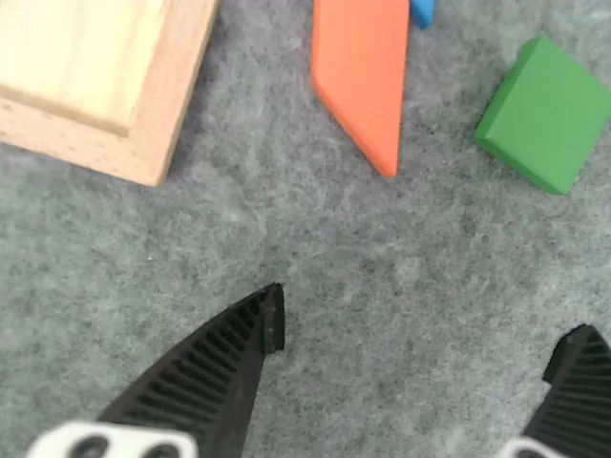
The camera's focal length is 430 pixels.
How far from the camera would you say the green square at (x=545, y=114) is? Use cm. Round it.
13 cm.
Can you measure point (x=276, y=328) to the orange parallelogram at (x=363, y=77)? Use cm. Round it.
7 cm.
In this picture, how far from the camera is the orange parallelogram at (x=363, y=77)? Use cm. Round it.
12 cm.
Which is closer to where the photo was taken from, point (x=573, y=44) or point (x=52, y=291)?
Point (x=52, y=291).
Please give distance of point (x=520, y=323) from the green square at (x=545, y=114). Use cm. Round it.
7 cm.
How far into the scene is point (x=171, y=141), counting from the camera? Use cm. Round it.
11 cm.
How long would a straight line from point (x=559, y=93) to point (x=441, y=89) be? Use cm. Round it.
4 cm.
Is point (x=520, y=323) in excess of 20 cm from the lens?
No.
